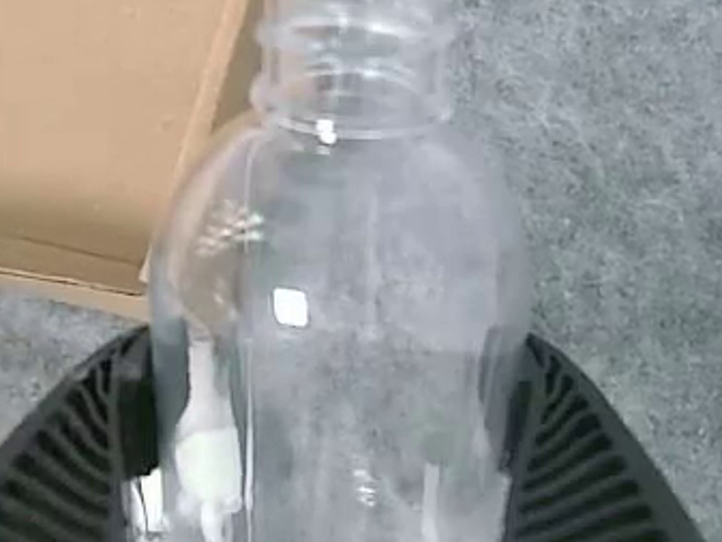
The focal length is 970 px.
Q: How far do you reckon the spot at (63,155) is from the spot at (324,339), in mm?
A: around 157 millimetres
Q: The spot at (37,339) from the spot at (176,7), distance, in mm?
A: around 96 millimetres
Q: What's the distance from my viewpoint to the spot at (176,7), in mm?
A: around 260 millimetres
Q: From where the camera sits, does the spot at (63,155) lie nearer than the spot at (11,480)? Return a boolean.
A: false
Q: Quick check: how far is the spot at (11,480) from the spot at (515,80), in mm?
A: around 180 millimetres
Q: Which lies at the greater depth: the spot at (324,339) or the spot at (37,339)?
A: the spot at (37,339)
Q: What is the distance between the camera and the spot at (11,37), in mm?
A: around 263 millimetres
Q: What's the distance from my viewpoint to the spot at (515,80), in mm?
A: around 248 millimetres
